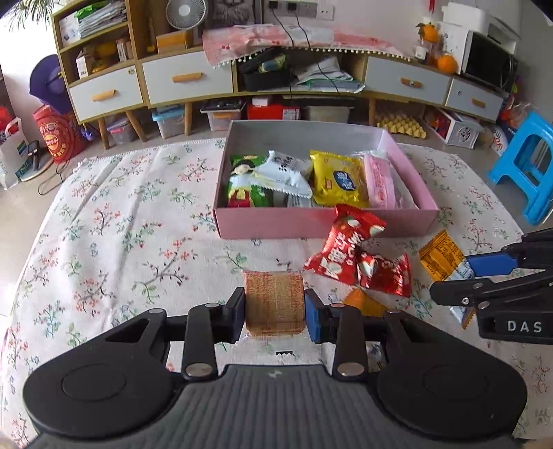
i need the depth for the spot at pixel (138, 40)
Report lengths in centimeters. Around 70.1 centimeters.
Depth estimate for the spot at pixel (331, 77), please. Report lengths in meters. Looks like 0.892 meters.
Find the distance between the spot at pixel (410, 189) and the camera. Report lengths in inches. The depth is 12.3 inches.
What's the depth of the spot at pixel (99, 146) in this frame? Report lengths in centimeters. It's about 106.1 centimeters away.
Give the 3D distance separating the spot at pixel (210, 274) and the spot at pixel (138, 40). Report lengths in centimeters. Approximately 104.9 centimeters.
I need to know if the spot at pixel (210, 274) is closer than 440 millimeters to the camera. yes
